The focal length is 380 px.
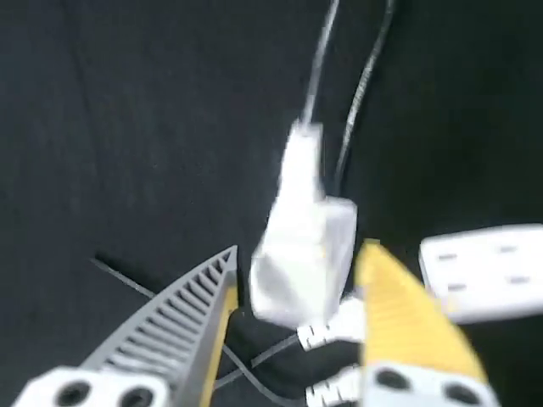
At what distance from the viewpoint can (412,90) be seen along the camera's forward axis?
0.178 metres

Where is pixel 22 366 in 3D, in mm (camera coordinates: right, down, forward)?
(-122, 86, 196)

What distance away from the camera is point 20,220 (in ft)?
0.669

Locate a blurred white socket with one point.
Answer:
(302, 246)

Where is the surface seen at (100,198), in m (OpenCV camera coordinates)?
(-0.083, 0.000, 0.198)

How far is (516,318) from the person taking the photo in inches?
6.38

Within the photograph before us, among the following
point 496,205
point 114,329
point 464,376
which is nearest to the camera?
point 464,376

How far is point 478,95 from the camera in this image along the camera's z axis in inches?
6.82

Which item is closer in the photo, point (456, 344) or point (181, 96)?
point (456, 344)

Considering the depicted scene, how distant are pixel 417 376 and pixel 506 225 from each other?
12.4 cm

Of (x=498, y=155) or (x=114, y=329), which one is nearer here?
(x=498, y=155)

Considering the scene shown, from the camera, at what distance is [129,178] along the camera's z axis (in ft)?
0.645

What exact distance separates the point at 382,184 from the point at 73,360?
0.173 m

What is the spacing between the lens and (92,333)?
192 mm

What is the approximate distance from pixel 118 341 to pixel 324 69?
0.151 meters

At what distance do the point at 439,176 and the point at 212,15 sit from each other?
0.446ft

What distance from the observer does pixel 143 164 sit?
7.72 inches

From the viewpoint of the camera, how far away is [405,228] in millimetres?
173
